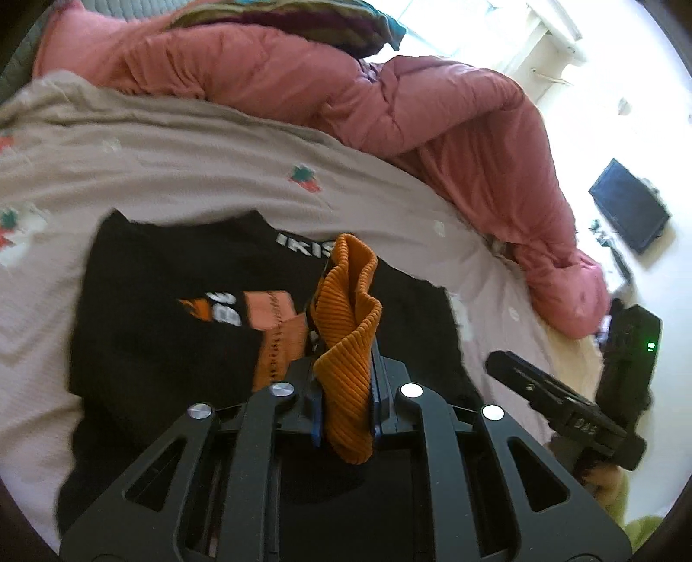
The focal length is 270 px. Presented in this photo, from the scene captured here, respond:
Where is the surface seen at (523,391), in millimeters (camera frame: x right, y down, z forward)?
(113, 74, 130)

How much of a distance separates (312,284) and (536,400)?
21.7cm

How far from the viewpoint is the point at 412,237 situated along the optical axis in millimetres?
429

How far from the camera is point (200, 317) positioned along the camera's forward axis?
174 millimetres

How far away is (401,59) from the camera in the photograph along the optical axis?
419mm

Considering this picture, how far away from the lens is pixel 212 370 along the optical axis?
0.15 meters

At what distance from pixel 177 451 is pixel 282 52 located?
53.2 centimetres

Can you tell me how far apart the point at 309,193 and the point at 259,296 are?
19.5 cm

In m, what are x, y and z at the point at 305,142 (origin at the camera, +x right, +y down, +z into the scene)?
(-0.071, -0.236, 0.426)

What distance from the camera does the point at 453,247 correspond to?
0.50 m

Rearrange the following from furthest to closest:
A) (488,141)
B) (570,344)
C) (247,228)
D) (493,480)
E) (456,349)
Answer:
(570,344) > (488,141) > (456,349) > (247,228) > (493,480)

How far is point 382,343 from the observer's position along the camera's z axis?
0.844 feet

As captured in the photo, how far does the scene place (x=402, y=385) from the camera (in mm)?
82

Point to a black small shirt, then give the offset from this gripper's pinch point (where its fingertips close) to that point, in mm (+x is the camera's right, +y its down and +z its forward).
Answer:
[173,346], offset (-116, 13, 19)

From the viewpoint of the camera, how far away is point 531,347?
42.3cm

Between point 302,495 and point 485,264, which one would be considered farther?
point 485,264

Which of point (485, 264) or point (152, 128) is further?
point (485, 264)

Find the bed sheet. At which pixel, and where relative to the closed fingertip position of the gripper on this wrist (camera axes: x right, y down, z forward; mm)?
(195, 173), offset (-182, -159, 139)

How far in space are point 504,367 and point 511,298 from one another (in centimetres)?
44.5
